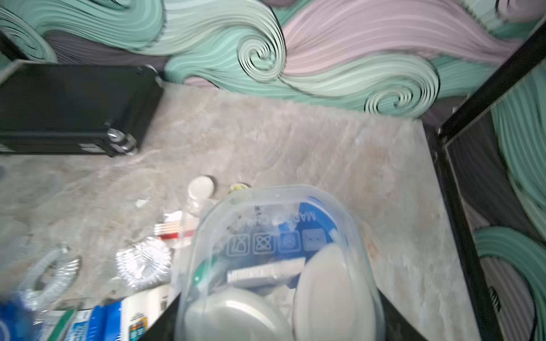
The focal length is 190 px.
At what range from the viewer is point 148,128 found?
16.84 inches

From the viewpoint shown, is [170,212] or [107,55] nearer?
[170,212]

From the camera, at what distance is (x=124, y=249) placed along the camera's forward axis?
0.303 metres

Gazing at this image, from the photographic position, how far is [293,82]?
47.3 cm

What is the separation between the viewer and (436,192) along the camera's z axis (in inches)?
15.32

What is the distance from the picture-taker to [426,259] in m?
0.325

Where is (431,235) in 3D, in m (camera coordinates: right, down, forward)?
(0.276, 0.112, 0.346)

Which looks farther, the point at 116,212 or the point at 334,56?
the point at 334,56

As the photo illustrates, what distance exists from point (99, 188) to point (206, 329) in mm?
426

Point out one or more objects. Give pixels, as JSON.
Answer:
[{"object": "clear container", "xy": [274, 241]}]

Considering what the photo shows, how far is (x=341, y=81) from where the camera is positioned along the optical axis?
0.448 m

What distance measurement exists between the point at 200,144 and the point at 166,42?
0.265 meters

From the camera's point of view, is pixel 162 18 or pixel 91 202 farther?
pixel 162 18

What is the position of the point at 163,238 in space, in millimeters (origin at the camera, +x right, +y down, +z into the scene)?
(-188, 107, 313)

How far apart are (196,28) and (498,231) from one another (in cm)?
69.1

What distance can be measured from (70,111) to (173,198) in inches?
9.77

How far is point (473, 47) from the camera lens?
0.348 m

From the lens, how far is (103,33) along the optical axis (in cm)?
47.4
